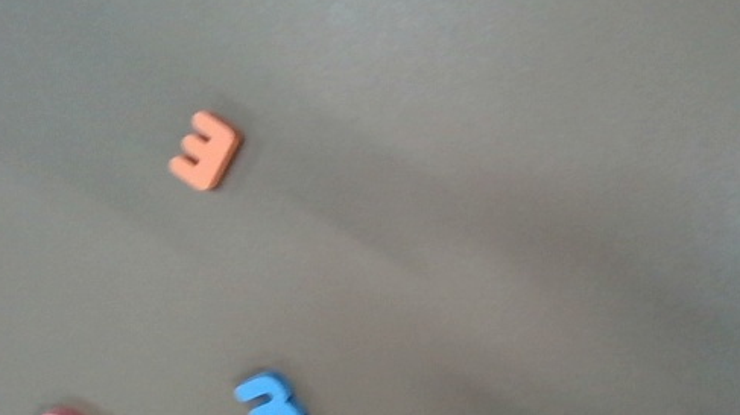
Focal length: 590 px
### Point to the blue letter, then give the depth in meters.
(272, 409), 0.288 meters

